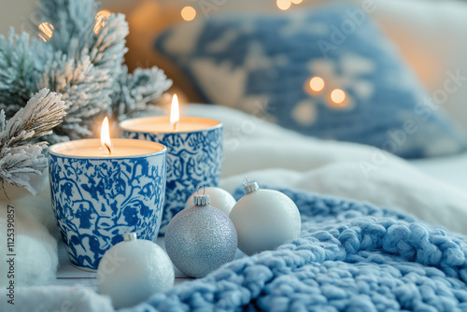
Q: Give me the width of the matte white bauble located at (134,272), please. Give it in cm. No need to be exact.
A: About 5 centimeters
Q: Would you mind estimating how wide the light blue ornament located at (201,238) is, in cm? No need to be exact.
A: About 5 centimeters
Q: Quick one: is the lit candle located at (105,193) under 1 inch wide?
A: No
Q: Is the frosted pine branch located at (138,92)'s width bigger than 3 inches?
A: No
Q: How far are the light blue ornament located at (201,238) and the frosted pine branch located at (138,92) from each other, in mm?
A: About 213 millimeters
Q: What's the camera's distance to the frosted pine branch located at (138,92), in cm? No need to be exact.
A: About 74 centimeters
